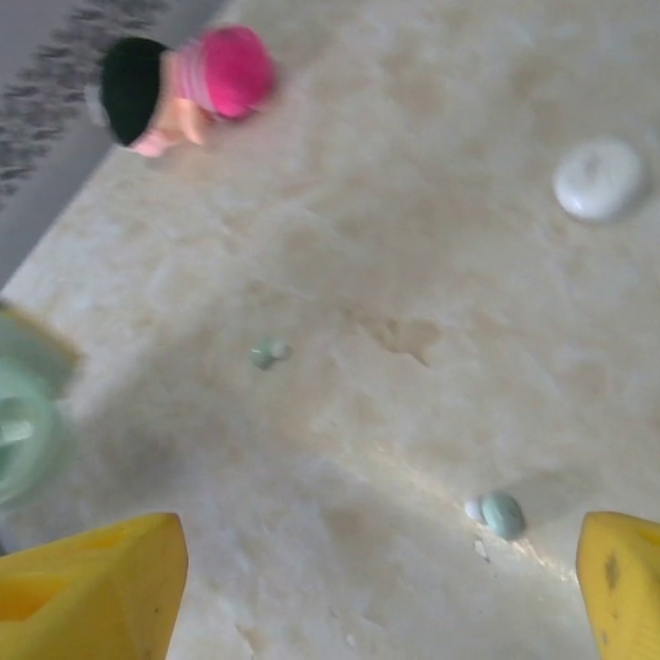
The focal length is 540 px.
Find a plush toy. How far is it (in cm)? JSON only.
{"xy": [160, 95], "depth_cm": 51.7}
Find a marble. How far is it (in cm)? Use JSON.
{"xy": [490, 343], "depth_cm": 30.9}
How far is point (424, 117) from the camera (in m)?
0.420
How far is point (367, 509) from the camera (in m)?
0.297
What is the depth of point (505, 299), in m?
0.317
